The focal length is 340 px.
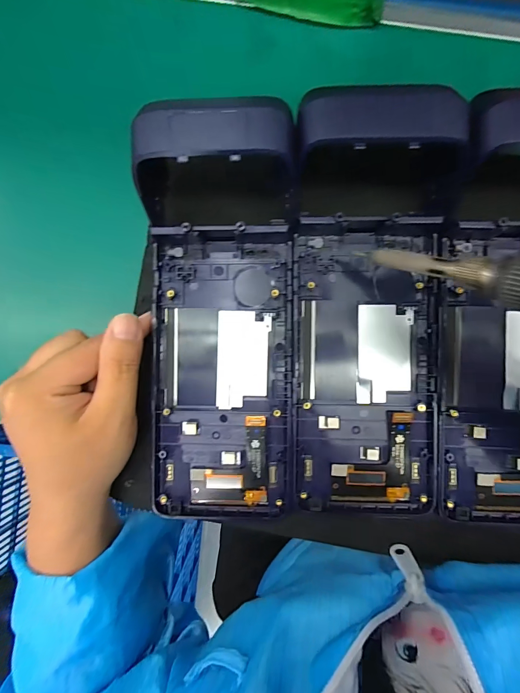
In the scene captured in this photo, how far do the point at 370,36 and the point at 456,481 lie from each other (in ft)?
0.933

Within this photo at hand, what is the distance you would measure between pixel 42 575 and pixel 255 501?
12.1 centimetres

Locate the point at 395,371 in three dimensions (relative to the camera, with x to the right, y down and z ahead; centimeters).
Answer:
(7.8, 1.5, 19.2)

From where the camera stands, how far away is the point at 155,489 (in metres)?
0.191

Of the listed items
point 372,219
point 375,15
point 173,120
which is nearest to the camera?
point 173,120

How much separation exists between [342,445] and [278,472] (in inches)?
1.56

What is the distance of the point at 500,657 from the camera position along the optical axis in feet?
0.369

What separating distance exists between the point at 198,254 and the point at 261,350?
0.223 ft

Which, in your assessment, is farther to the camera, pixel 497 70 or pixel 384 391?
pixel 497 70

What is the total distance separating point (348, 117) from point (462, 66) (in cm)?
13.7

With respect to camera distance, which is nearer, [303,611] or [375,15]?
[303,611]

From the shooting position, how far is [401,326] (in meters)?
0.192

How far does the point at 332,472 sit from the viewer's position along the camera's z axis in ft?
0.617

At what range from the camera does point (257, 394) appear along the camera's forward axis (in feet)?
0.636

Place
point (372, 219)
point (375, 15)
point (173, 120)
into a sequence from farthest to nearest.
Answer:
point (375, 15)
point (372, 219)
point (173, 120)

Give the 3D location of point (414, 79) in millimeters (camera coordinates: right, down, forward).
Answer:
(104, -179, 225)

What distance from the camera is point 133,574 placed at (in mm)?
211

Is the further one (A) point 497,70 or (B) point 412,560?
(A) point 497,70

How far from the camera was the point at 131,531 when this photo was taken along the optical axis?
210 mm

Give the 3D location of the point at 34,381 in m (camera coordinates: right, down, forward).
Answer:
(-0.102, 0.016, 0.153)

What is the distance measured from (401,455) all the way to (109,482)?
0.528 ft

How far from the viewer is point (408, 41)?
0.221 m

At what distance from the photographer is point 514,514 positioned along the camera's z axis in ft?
0.620
